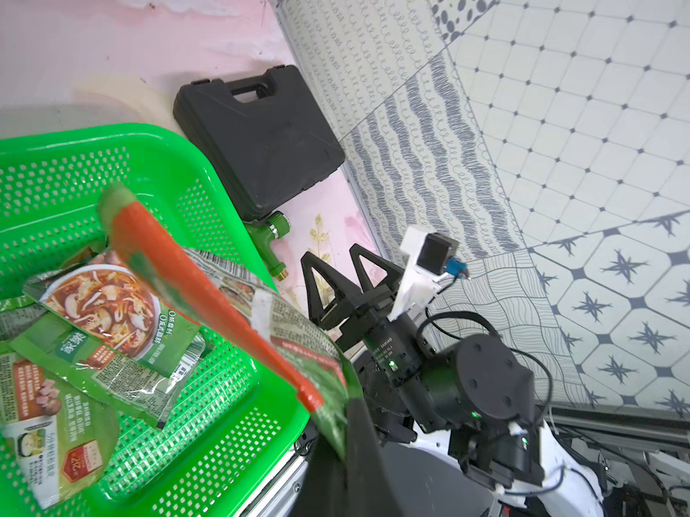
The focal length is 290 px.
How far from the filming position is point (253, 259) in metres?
0.357

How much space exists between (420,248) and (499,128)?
0.333m

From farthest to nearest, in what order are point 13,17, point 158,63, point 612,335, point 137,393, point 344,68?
point 344,68 → point 612,335 → point 158,63 → point 13,17 → point 137,393

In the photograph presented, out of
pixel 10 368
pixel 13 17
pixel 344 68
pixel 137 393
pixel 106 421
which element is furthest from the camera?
pixel 344 68

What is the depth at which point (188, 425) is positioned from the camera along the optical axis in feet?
1.184

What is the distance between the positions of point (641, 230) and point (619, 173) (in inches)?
3.27

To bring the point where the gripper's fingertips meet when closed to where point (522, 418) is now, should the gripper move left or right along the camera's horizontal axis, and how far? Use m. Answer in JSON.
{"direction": "right", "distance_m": 0.131}

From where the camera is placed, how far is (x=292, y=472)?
0.430 m

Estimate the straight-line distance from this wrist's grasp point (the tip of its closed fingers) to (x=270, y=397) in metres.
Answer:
0.343

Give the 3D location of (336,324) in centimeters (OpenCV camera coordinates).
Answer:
(-0.9, 6.0, 28.6)

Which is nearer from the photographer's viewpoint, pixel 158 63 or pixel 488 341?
pixel 488 341

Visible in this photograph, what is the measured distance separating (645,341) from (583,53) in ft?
1.364

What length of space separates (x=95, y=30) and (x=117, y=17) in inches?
1.64

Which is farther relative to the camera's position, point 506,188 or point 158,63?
point 506,188

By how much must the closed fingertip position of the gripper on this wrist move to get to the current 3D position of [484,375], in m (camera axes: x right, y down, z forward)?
(0.106, 0.035, 0.127)

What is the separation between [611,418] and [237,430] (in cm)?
62.7

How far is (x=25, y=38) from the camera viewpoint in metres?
0.334

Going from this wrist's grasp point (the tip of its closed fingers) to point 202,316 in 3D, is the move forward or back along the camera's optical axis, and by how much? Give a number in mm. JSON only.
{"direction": "back", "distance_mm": 18}

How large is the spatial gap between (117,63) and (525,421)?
0.599 metres

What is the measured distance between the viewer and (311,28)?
65.0cm

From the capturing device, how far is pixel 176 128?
0.424 meters

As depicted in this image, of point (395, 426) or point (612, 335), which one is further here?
point (612, 335)

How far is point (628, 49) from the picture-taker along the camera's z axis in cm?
35.2

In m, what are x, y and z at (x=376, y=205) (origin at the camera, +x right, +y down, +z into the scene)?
(0.076, -0.123, 0.709)

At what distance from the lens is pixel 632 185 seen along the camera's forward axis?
39.7 centimetres

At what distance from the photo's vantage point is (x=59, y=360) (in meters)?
0.254

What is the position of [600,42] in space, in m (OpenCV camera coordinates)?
(0.327, -0.260, 0.365)
